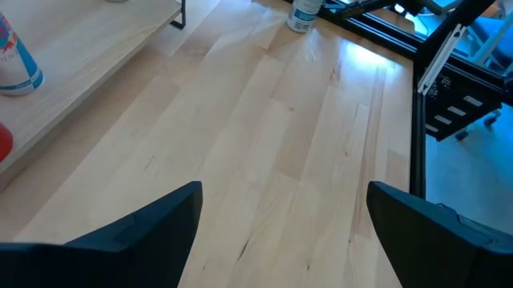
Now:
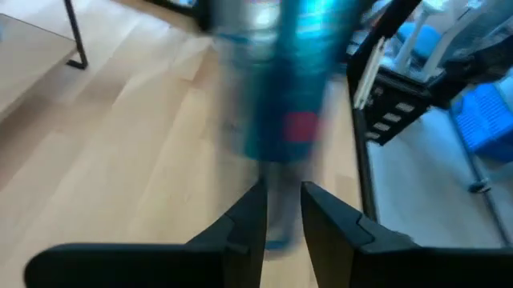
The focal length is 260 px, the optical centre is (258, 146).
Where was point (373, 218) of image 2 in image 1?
[419, 194]
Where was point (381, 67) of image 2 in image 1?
[453, 55]
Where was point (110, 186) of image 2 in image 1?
[197, 123]
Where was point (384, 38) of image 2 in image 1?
[460, 26]
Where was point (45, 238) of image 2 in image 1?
[150, 150]
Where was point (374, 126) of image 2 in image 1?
[435, 117]
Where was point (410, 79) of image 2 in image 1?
[486, 70]
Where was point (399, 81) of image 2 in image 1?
[471, 73]
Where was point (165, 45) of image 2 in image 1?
[247, 15]
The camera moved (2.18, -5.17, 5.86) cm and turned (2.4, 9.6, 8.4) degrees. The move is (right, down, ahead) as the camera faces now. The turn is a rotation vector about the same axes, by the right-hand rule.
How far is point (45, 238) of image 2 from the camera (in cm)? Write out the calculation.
Match in image 1: (150, 150)
Lens distortion: small
Without the rotation = (150, 150) rotated by (-2.4, -9.6, -8.4) degrees = (97, 182)
Disparity in y = 182 - 238 = -56 px
Pixels from centre = 182 - 146 = 36 px
Depth = (focal length · move down - pixels from centre · move ahead) / disparity = (260 · (-5.17) - 36 · 5.86) / (-56) = (-1344.2 - 210.96) / (-56) = -1555.16 / (-56) = 27.8 cm
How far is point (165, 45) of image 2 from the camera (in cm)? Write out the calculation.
Match in image 1: (247, 15)
Lens distortion: small
Without the rotation = (247, 15) rotated by (-2.4, -9.6, -8.4) degrees = (185, 31)
Disparity in x = 185 - 165 = 20 px
Pixels from centre = 185 - 258 = -73 px
Depth = (focal length · move right - pixels from centre · move ahead) / disparity = (260 · 2.18 - (-73) · 5.86) / 20 = (566.8 - (-427.78)) / 20 = 994.58 / 20 = 49.7 cm
